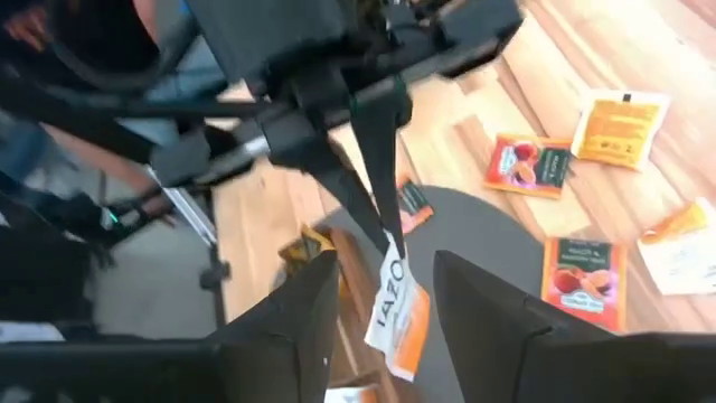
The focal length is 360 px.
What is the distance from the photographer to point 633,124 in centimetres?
34.9

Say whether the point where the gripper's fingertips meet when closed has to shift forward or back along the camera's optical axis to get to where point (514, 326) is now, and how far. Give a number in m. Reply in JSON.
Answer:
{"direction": "back", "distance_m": 0.045}

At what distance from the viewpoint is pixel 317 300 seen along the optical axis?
71 mm

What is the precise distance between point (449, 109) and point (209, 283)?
0.428 metres

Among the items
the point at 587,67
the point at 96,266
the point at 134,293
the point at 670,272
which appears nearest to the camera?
the point at 670,272

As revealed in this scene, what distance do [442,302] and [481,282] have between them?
1.9 cm

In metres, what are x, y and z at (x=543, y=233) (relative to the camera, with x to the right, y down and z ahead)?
(0.190, 0.030, 0.362)

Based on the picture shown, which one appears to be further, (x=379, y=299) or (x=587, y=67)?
(x=587, y=67)

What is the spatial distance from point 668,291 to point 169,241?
210.7cm

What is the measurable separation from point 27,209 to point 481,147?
69.3 centimetres

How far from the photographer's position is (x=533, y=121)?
403 mm

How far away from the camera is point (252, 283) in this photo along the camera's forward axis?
0.520 meters

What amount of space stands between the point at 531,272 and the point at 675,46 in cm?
26.9

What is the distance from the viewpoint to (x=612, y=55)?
38.5 centimetres

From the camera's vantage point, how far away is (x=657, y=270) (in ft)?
1.007

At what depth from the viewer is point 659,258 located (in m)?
0.308

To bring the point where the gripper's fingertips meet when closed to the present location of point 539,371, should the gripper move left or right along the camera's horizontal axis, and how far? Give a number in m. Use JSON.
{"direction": "right", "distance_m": 0.019}

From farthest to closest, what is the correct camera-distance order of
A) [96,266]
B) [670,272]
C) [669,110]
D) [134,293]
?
[96,266] > [134,293] > [669,110] > [670,272]

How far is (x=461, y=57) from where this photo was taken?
0.175 metres

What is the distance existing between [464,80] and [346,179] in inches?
13.88

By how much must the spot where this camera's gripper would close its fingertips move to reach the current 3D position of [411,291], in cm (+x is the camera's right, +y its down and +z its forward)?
(1.8, 2.5, 7.2)

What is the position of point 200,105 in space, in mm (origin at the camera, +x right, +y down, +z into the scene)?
(-207, -132, 485)

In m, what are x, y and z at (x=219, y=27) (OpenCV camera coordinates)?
(-0.049, -0.064, 0.130)

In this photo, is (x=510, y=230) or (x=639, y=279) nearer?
(x=639, y=279)

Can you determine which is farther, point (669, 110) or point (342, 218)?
point (342, 218)

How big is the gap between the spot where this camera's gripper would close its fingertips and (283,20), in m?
0.090

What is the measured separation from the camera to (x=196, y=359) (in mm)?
34
